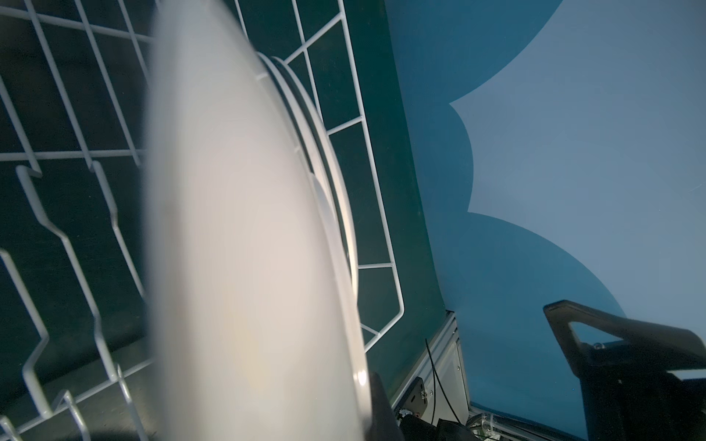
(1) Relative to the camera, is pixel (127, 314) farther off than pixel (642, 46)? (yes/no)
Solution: no
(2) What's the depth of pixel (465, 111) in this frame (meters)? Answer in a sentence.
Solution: The estimated depth of pixel (465, 111) from the camera is 0.491 m.
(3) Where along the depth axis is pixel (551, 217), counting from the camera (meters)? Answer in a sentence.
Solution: The camera sees pixel (551, 217) at a depth of 0.466 m.
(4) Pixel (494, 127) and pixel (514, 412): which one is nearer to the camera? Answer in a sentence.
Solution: In the depth comparison of pixel (494, 127) and pixel (514, 412), the closer one is pixel (494, 127).
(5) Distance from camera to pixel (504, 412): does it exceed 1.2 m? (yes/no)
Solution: no
